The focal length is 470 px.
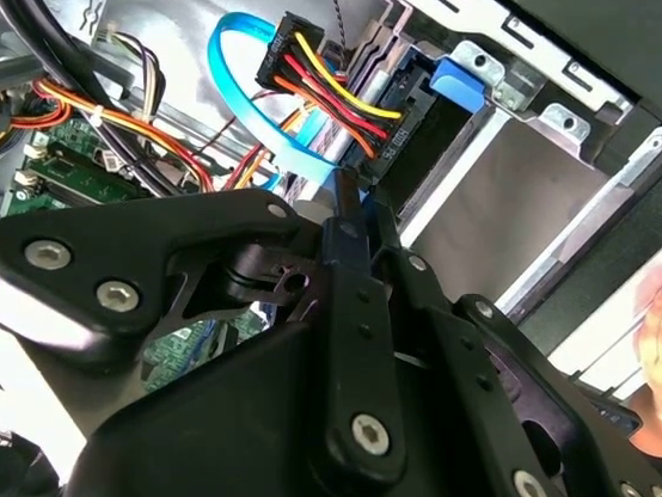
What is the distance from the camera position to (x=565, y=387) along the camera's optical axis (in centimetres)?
10.2

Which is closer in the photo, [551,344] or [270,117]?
[551,344]

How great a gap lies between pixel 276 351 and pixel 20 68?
24.3 cm

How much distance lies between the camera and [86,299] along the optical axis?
68mm

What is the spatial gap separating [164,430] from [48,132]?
0.29 m

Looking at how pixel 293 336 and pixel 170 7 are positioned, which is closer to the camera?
pixel 293 336

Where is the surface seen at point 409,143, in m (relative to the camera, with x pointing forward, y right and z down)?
(0.156, 0.026, -0.035)

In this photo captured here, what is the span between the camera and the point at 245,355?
0.256 feet

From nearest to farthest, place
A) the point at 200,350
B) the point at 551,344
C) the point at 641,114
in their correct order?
1. the point at 641,114
2. the point at 551,344
3. the point at 200,350

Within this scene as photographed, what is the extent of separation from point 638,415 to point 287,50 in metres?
0.46

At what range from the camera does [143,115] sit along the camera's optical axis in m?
0.23

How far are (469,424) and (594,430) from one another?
3.4 cm

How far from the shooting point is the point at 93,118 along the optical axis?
20.1 cm

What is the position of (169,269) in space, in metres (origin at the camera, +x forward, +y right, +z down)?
(0.087, -0.030, 0.004)

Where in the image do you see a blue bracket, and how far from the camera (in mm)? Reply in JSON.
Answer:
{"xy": [458, 80], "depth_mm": 137}

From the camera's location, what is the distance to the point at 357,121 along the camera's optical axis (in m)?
0.15

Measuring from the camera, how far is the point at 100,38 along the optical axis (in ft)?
0.79

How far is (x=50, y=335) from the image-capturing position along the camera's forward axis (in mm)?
68
